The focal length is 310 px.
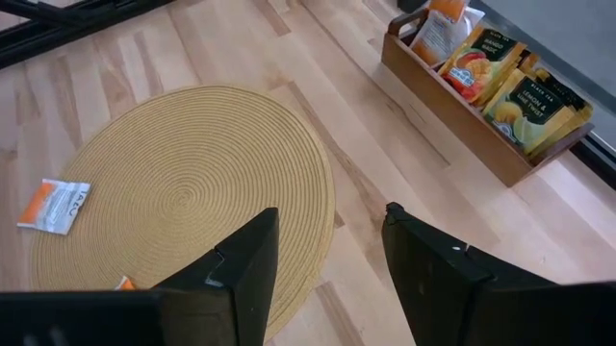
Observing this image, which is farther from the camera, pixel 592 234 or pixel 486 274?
pixel 592 234

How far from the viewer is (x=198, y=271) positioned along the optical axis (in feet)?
0.209

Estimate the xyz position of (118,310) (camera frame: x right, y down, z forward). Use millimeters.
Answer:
(-20, 15, 34)

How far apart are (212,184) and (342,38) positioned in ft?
0.972

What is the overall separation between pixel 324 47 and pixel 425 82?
0.169m

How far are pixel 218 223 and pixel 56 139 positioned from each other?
0.291m

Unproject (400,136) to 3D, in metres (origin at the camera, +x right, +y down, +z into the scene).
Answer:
(0.118, -0.042, 0.391)

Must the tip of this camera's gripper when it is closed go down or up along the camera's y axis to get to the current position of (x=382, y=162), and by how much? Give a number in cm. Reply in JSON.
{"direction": "up", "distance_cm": 2.8}

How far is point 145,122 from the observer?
44.0 cm

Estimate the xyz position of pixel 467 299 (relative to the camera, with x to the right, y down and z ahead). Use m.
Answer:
(0.031, 0.025, 0.060)

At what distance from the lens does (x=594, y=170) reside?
0.344m

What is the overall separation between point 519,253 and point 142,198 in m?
0.423

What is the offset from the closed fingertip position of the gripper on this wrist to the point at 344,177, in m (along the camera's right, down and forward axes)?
(0.034, -0.011, 0.263)

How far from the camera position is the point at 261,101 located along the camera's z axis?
0.436 metres

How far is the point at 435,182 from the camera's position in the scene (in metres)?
0.358

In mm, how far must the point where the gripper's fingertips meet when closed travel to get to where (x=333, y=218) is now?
243

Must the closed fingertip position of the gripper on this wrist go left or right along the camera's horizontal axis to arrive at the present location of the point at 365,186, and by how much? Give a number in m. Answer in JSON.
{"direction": "right", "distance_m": 0.057}

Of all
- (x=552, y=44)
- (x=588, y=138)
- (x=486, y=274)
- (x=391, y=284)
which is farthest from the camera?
(x=552, y=44)

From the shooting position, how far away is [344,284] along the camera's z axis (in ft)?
1.035

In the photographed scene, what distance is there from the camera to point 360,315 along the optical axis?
0.986 ft

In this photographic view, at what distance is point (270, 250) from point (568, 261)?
1.142 ft

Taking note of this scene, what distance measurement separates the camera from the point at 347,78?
0.444 m

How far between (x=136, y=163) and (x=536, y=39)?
1880 millimetres

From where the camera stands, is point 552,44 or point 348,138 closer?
point 348,138

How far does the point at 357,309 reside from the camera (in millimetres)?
303

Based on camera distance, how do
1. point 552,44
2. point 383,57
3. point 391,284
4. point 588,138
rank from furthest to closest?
point 552,44 > point 383,57 > point 588,138 > point 391,284

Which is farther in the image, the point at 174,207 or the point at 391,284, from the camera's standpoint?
the point at 174,207
